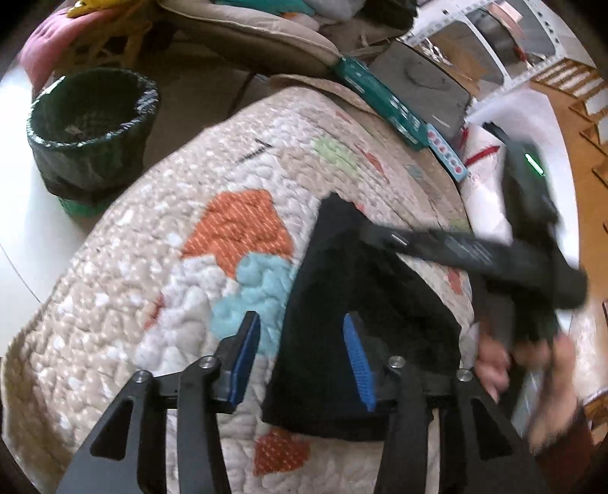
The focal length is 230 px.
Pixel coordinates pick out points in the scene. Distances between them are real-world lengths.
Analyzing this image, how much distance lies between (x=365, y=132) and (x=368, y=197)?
9.52 inches

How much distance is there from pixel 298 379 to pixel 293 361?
13 millimetres

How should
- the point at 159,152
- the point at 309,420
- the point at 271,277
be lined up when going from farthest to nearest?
the point at 159,152, the point at 271,277, the point at 309,420

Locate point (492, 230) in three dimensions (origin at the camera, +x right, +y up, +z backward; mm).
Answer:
(573, 76, -531)

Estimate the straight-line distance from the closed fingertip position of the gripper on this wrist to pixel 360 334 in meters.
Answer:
0.043

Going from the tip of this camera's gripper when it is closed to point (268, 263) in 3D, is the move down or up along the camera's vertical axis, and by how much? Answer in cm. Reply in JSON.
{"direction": "up", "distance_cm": 2.8}

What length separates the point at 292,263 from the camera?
0.644 feet

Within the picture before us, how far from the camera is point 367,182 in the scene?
36.4cm

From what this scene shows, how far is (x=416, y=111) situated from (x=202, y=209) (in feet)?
2.524

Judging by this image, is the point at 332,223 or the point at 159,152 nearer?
the point at 332,223

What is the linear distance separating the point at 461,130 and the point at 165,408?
0.959 meters

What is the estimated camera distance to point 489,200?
537 millimetres

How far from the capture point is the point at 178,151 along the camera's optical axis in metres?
0.238

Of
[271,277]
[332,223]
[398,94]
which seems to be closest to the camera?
[271,277]

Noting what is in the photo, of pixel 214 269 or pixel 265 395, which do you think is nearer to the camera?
pixel 265 395

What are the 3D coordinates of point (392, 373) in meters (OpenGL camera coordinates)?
(0.031, -0.041, -0.070)

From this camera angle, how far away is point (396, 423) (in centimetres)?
4.8

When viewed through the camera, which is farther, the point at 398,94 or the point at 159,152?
the point at 398,94

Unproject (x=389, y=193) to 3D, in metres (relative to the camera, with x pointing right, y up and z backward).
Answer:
(0.156, 0.112, -0.389)

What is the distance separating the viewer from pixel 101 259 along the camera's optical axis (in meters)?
0.127

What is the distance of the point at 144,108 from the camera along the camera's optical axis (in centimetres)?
26.9

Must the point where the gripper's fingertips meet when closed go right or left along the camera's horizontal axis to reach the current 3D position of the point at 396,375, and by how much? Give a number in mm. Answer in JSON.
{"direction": "right", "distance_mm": 33}

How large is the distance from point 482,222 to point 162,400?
2.636 ft

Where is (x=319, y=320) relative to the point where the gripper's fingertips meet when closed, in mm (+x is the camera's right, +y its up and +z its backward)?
(12, -13, -39)

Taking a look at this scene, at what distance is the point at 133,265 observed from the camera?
13.1cm

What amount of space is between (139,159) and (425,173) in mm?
716

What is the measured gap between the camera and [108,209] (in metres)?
0.160
